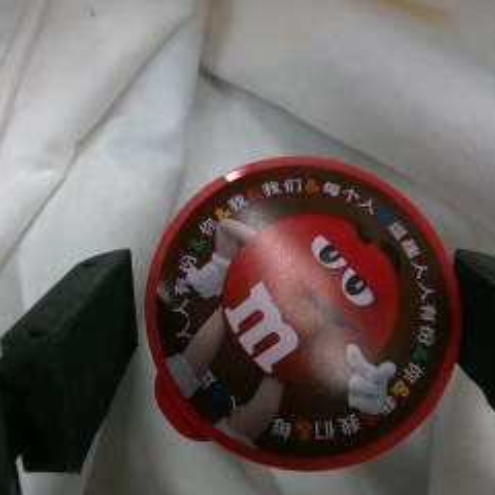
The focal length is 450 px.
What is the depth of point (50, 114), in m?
0.152
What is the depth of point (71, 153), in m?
0.155
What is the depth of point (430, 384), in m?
0.086
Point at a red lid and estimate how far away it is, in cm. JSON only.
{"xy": [302, 310], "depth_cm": 8.7}
